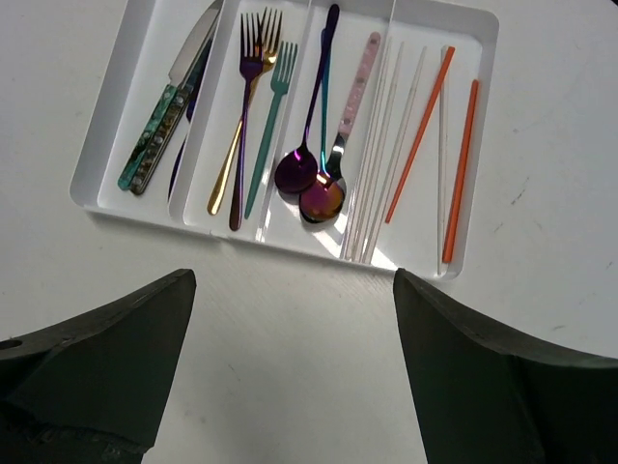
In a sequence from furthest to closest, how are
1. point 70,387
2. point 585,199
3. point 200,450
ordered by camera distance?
point 585,199 > point 200,450 > point 70,387

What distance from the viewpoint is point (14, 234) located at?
0.373m

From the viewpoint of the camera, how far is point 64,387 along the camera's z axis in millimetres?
71

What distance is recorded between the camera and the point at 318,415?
0.343 metres

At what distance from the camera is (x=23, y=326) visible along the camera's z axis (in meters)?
0.361

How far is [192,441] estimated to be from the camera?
1.124 ft

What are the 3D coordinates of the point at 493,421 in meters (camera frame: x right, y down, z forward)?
(0.035, 0.035, 0.071)

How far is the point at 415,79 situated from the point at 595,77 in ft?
0.606

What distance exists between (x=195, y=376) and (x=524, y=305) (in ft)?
1.035

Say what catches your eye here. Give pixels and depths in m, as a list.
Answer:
- tray (290,243): 0.363 m

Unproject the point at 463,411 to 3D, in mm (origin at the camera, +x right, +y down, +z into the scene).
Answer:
(35, 39, 85)

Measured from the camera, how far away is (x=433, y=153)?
372mm

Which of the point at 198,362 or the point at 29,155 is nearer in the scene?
the point at 198,362

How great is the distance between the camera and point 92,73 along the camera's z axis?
15.55 inches

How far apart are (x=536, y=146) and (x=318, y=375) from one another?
0.310 metres

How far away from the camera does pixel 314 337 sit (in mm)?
353

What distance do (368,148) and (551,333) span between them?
0.804 feet

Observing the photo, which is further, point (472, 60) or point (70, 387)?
point (472, 60)
